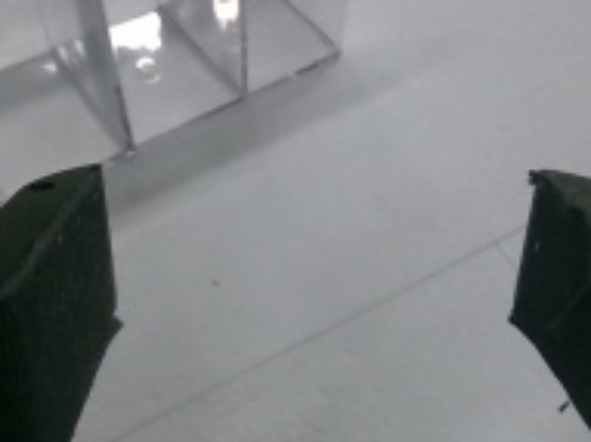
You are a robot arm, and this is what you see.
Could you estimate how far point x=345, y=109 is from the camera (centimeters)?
Roughly 22.2 cm.

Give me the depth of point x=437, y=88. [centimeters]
Roughly 23.0 cm.

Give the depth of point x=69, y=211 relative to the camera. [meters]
Roughly 0.095 m.

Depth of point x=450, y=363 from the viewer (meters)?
Roughly 0.169 m.

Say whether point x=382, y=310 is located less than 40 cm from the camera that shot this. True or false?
True.

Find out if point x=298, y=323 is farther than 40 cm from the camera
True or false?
False.

